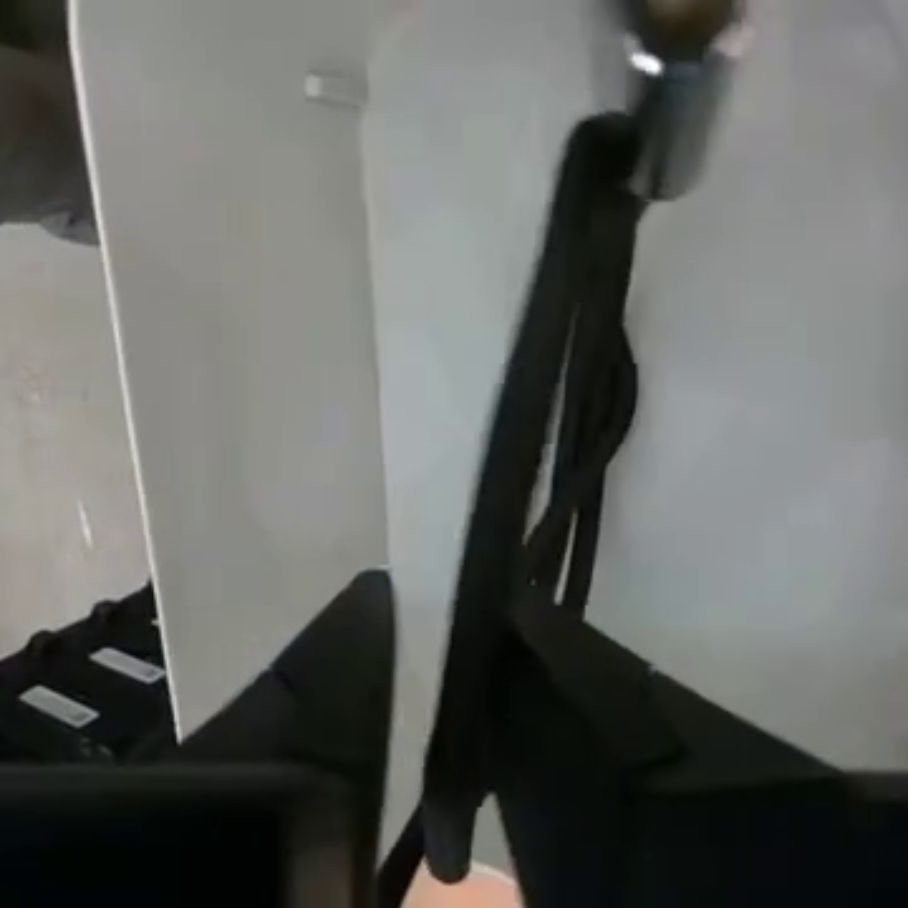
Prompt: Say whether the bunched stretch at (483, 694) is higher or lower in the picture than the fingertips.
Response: The bunched stretch at (483, 694) is lower in the picture.

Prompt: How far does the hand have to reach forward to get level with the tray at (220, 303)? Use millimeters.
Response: The approach-axis offset between the TCP and the tray at (220, 303) is 68 millimeters.

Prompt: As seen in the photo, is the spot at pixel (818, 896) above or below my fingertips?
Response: In the photo, the spot at pixel (818, 896) is below the fingertips.

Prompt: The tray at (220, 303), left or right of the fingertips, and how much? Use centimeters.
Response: The left/right displacement of the tray at (220, 303) relative to the tool tip is 3.6 centimeters left.

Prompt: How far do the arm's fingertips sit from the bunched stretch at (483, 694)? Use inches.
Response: From the fingertips, the distance to the bunched stretch at (483, 694) comes to 0.9 inches.

